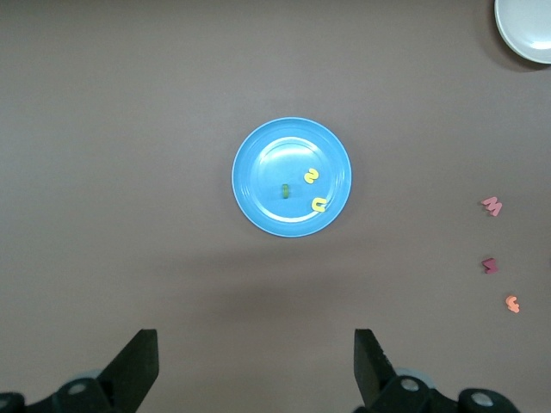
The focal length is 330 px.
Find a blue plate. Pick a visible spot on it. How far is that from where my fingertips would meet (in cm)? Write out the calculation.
Where the fingertips would meet: pixel (257, 336), depth ≈ 16.4 cm
Blue plate: pixel (291, 174), depth ≈ 57.2 cm
Forward = object depth − fingertip depth = 57.2 − 16.4 = 40.8 cm
Right of the fingertips ≈ 3.3 cm
Down from the fingertips ≈ -12.4 cm
Total distance = √(forward² + right² + down²) = √(40.8² + 3.3² + (-12.4)²) = 42.8 cm
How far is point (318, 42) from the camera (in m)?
0.56
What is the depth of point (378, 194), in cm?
58.5
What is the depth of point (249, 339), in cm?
60.7
